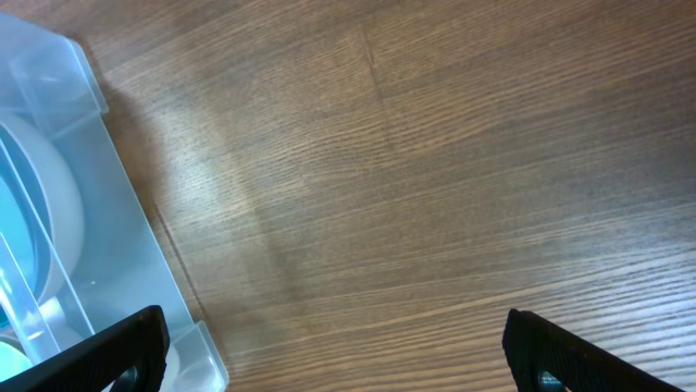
If the gripper moves 500 mm in the direction it points, is it still short of the container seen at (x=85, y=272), or not?
no

Lateral offset, tool tip to the container in mm? Use signs: + is right.
-245

